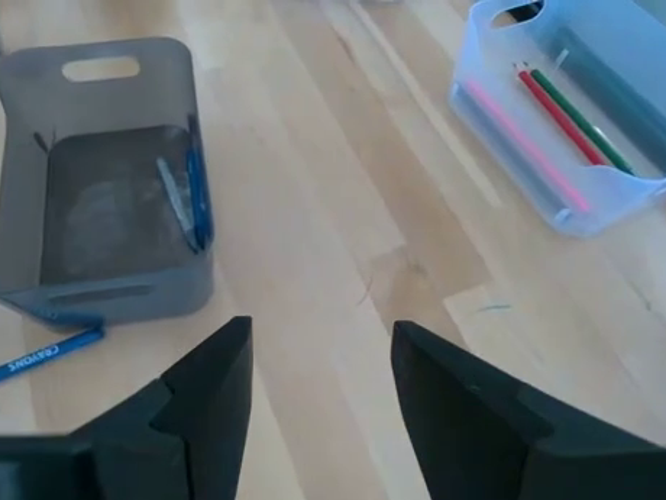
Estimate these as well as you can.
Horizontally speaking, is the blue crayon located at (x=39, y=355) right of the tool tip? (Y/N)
N.
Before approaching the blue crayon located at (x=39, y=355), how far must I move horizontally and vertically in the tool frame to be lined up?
Left: 16.5 cm, down: 11.1 cm.
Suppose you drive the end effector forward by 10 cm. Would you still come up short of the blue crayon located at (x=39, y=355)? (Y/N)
Y.
